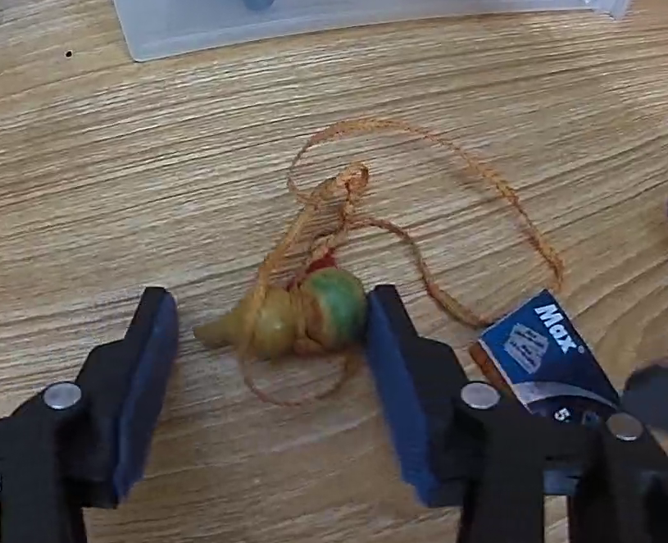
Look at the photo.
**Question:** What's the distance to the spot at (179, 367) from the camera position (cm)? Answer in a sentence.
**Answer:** The camera's distance to the spot at (179, 367) comes out to 12.3 cm.

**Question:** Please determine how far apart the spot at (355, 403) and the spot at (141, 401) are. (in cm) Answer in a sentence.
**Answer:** The vector from the spot at (355, 403) to the spot at (141, 401) has a length of 5.6 cm.

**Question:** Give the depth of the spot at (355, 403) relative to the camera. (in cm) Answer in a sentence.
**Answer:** The spot at (355, 403) has a depth from the camera of 12.4 cm.

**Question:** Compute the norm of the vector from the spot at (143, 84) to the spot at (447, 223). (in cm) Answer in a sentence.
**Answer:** Taking depth into account, the spot at (143, 84) and the spot at (447, 223) are 11.7 cm apart.

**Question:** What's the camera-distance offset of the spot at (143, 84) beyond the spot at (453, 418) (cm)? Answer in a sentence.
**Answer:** Subtracting the depth of the spot at (453, 418) from that of the spot at (143, 84) gives 8.2 cm.

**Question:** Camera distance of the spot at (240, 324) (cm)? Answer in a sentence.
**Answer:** Measured from the camera, the spot at (240, 324) is 11.8 cm away.

